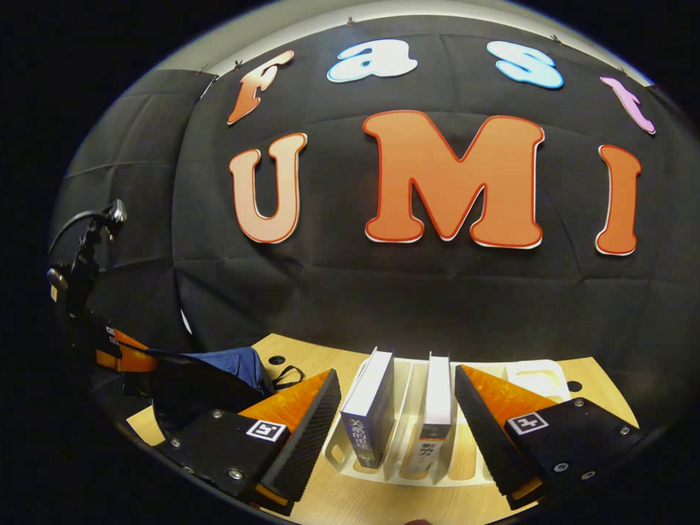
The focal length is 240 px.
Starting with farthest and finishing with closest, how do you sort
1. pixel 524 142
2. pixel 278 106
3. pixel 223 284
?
pixel 223 284, pixel 278 106, pixel 524 142

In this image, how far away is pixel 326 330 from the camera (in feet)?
2.18

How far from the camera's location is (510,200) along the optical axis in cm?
34.8

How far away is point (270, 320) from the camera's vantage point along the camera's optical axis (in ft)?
2.46

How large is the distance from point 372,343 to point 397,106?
67.3cm

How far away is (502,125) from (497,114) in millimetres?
34

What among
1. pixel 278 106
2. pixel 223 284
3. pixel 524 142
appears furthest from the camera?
pixel 223 284

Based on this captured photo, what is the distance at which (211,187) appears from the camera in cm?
66.2

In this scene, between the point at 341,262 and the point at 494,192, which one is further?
the point at 341,262

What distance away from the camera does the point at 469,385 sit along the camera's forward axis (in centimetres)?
10.4

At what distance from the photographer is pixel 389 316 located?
0.56m

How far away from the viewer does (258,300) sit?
2.393 ft

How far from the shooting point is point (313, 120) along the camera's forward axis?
46.8 cm

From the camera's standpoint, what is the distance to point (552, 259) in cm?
34.2

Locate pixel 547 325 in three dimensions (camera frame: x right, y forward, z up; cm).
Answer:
(45.8, 38.4, -17.1)

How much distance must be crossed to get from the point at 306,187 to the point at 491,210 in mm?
407

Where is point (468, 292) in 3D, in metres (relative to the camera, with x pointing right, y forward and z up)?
(0.252, 0.448, -0.074)

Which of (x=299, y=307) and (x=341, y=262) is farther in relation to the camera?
(x=299, y=307)

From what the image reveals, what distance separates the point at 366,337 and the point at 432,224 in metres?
0.39

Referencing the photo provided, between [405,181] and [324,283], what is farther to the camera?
[324,283]

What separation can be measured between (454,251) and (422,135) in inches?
10.89

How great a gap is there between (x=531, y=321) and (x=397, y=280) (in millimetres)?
343

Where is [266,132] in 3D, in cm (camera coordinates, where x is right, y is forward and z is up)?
(-24.9, 52.5, 40.4)
